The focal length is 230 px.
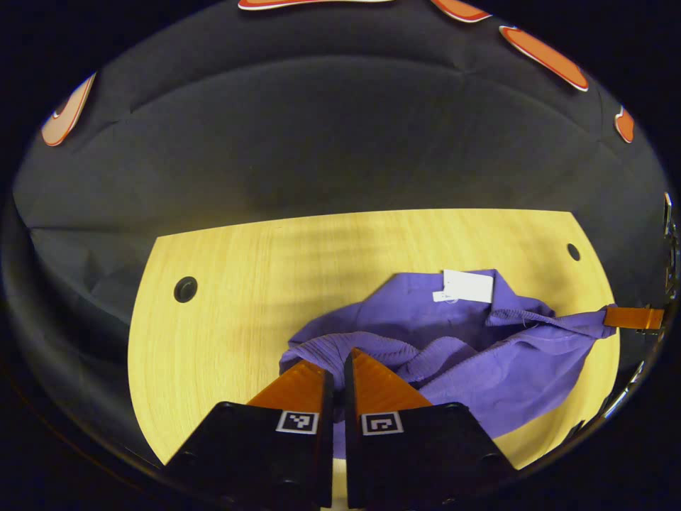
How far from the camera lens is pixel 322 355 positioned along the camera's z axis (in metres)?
0.13

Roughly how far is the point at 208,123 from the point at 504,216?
1.885ft

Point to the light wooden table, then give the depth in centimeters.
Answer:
(225, 333), 30.9 centimeters

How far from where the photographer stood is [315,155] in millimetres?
251

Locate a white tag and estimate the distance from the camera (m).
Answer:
(467,285), 0.330 m

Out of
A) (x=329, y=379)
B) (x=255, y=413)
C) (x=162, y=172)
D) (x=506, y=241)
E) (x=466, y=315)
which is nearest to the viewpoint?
(x=255, y=413)

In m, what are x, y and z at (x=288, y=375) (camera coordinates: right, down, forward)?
(-0.028, 0.073, 0.104)

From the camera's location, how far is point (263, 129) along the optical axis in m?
0.19

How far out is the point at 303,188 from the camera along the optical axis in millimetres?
325

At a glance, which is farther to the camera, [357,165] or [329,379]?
[357,165]

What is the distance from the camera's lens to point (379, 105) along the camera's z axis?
6.92 inches

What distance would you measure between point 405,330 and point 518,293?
0.779ft

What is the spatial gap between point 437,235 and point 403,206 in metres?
0.09

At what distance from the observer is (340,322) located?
31.1 centimetres

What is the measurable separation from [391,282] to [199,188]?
1.107 ft

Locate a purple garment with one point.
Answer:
(453,348)

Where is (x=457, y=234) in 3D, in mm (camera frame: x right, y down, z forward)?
(228, -48, 398)

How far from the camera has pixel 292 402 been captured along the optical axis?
3.10 inches

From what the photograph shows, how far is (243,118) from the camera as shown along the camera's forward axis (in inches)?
6.81

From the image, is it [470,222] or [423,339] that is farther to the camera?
[470,222]
